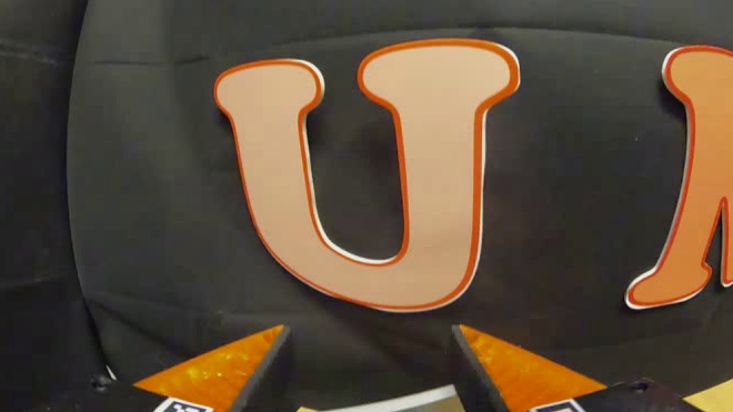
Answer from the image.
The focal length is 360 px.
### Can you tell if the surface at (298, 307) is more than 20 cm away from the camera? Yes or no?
yes

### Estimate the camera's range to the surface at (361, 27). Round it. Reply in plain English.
The surface at (361, 27) sits about 36 cm away.

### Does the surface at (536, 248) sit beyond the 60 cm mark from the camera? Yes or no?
no

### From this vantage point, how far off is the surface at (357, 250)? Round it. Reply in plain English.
It's about 43 cm away.

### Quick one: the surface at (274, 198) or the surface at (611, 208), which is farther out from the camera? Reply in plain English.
The surface at (274, 198) is further away.

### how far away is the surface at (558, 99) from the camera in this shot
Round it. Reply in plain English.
That's 31 cm.

